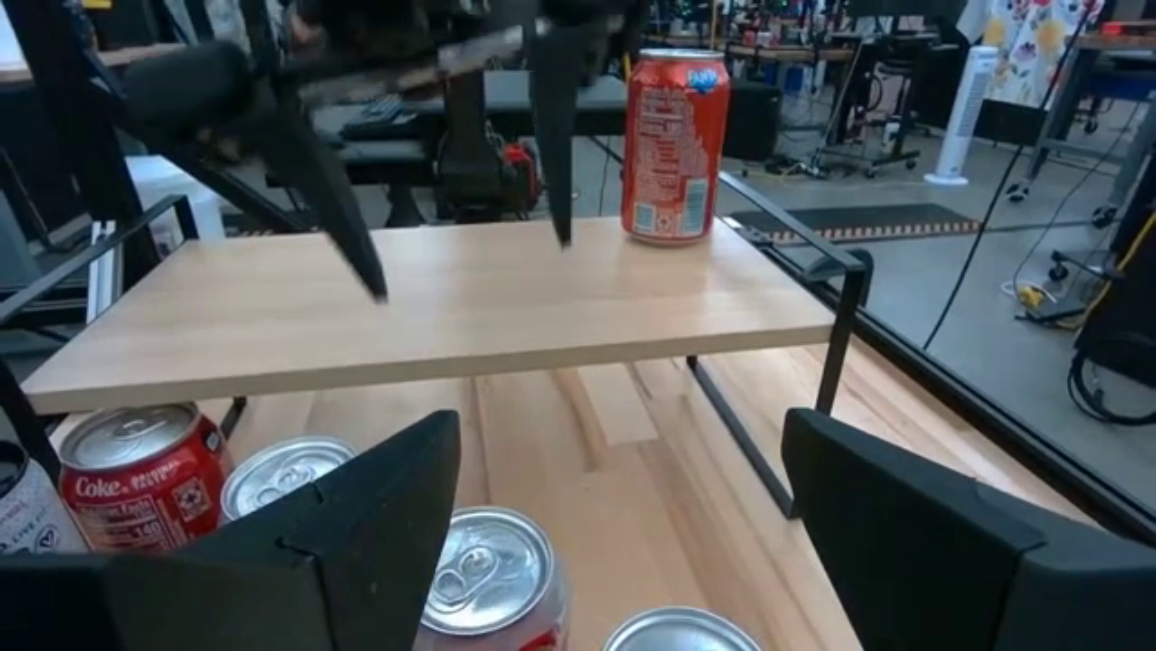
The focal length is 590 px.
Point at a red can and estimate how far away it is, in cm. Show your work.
Location: (678, 147)
Edges: (665, 244), (683, 51)
Size in pixels = sqrt((683 - 665)^2 + (244 - 51)^2) = 194 px
True size ≈ 12.1 cm
Distance from the camera = focal length * true size / size in pixels = 590 * 12.1 / 194 = 36.8 cm
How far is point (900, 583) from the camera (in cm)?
7.4
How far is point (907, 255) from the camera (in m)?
2.983
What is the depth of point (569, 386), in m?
0.517
